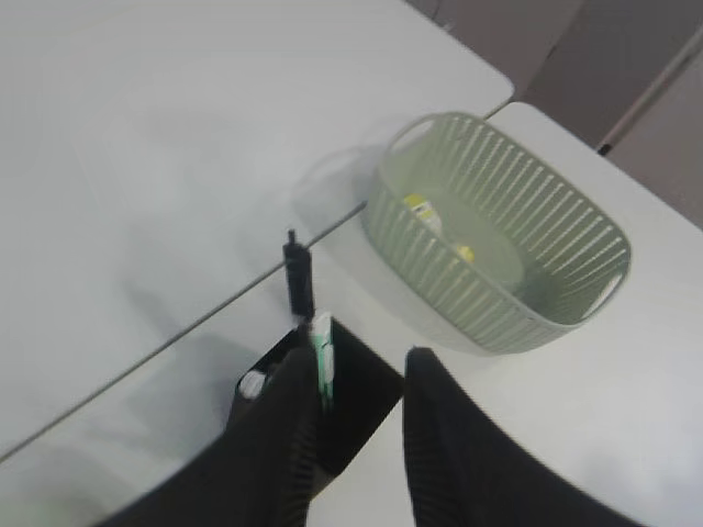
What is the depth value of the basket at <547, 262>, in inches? 21.0 in.
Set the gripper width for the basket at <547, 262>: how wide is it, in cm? 21.2 cm.
